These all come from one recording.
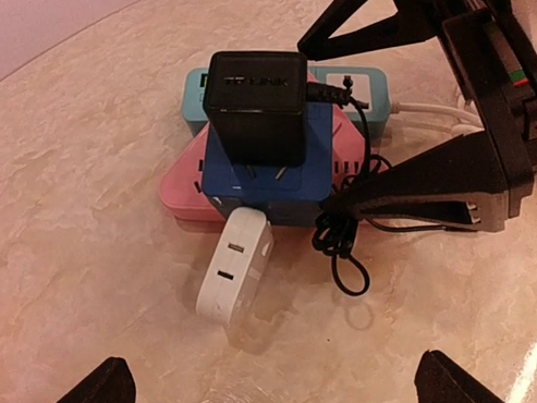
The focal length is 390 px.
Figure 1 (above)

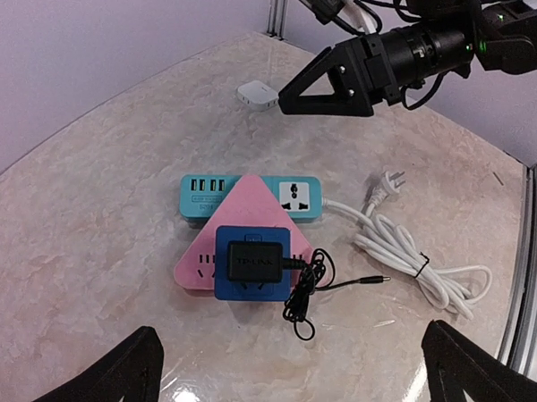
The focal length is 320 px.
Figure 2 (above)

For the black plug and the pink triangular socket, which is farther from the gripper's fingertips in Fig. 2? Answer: pink triangular socket
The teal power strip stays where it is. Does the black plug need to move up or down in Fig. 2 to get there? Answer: up
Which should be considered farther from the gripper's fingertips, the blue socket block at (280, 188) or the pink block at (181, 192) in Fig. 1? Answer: pink block
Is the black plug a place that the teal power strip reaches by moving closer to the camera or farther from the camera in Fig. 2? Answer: closer
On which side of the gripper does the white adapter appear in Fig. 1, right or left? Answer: left
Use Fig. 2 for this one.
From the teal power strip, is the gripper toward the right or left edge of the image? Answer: right
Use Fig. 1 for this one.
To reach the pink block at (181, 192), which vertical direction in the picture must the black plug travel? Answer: down
